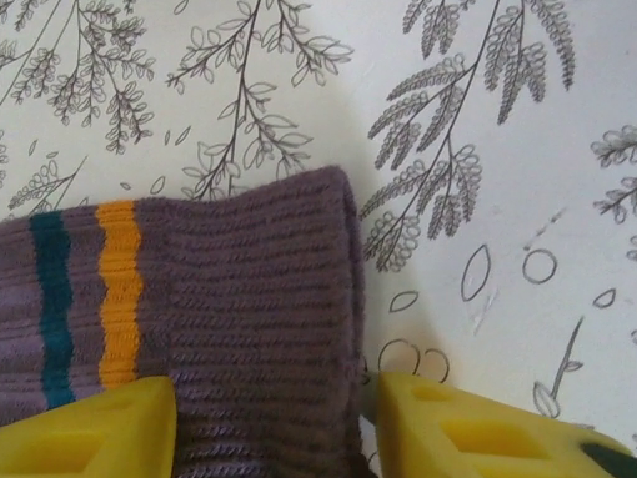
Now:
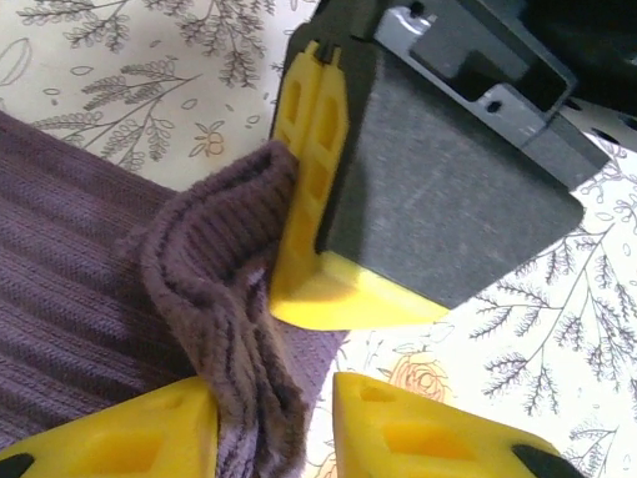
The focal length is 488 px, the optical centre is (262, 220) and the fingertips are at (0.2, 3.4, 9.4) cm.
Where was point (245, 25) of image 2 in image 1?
[123, 42]
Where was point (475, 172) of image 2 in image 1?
out of view
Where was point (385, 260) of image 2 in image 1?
out of view
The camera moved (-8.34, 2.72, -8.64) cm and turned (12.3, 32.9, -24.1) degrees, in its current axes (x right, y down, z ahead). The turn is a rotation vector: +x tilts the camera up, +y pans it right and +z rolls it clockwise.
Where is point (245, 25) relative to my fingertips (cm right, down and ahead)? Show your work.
Same point in image 1: (123, 42)
Lens distortion: small
Corrected for the turn = (123, 42) rotated by (-12.3, -32.9, 24.1) degrees = (-144, -7)
Disparity in x = -144 - 245 = -389 px
Pixels from centre = -144 - 262 = -406 px
Depth = (focal length * move right - pixels from centre * move ahead) / disparity = (488 * (-8.34) - (-406) * (-8.64)) / (-389) = (-4069.92 - 3507.84) / (-389) = -7577.76 / (-389) = 19.5 cm
Right of the camera = (x - centre x) * depth / focal length = (245 - 262) * 19.5 / 488 = -0.7 cm
Down from the camera = (y - centre y) * depth / focal length = (25 - 220) * 19.5 / 488 = -7.8 cm
From the fingertips = (right, down, depth) - fingertips = (-0.7, -7.8, 19.5) - (0.2, 3.4, 9.4) = (-0.9, -11.2, 10.1) cm
Between the fingers? no
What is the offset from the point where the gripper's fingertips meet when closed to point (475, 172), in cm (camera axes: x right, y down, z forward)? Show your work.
Same point in image 1: out of view, so can't triangulate
Estimated depth: about 8.9 cm
Right of the camera = (x - centre x) * depth / focal length = (475 - 262) * 8.9 / 488 = 3.9 cm
Down from the camera = (y - centre y) * depth / focal length = (172 - 220) * 8.9 / 488 = -0.9 cm
From the fingertips = (right, down, depth) - fingertips = (3.9, -0.9, 8.9) - (0.2, 3.4, 9.4) = (3.7, -4.3, -0.5) cm
Between the fingers? no
